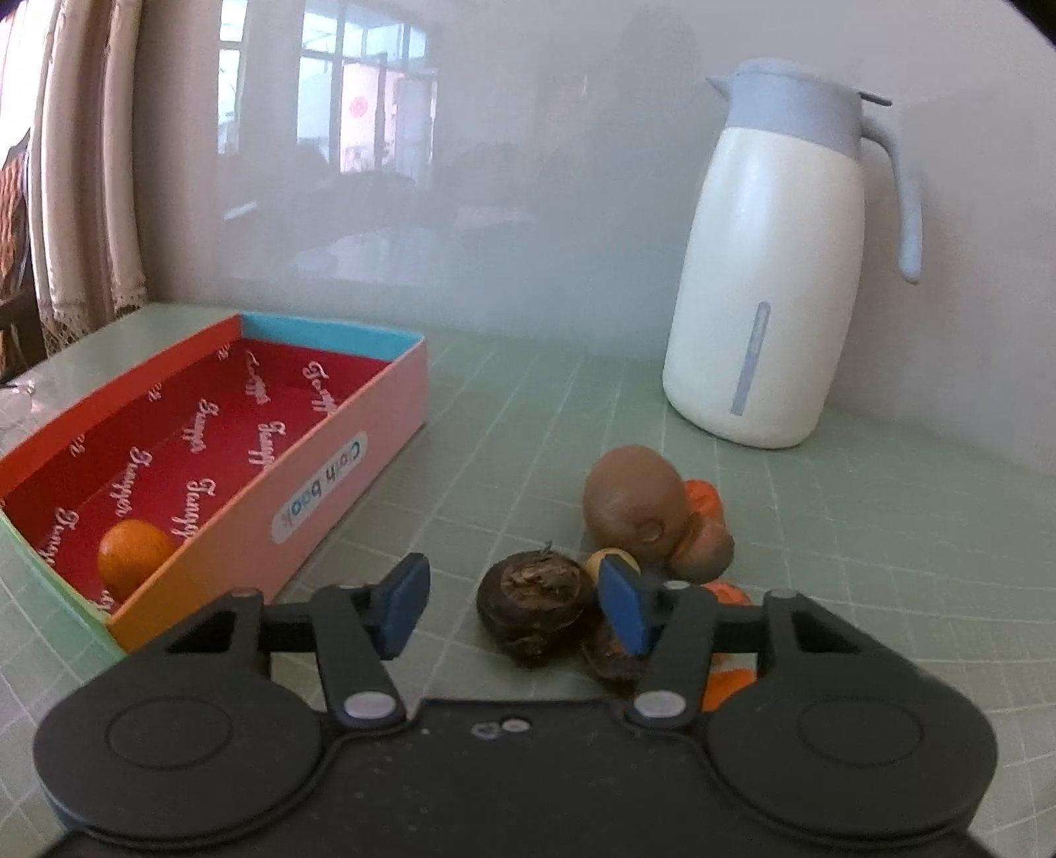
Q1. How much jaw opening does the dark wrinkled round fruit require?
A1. 4.3 cm

